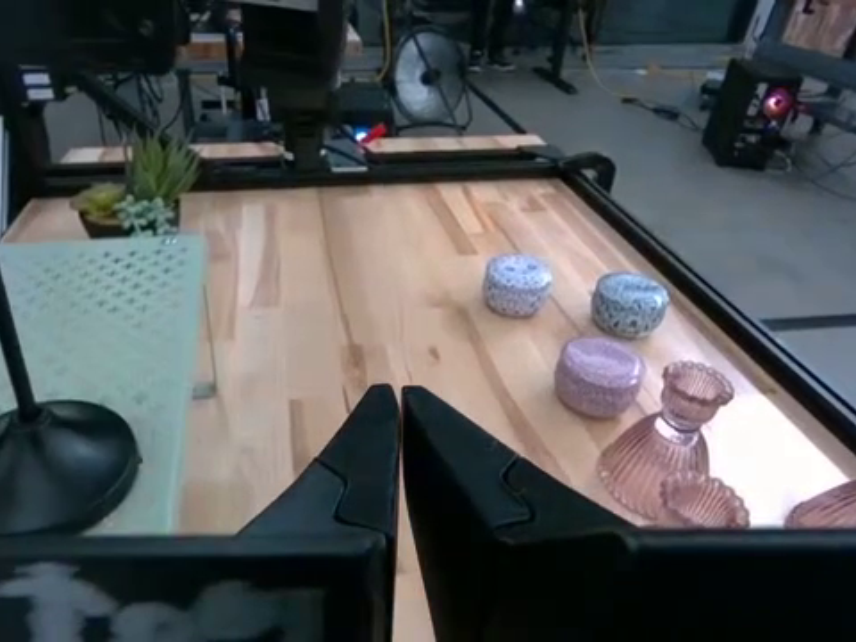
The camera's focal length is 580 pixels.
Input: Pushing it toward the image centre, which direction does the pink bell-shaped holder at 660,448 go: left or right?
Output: left
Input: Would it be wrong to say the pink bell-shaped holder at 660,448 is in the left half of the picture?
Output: yes
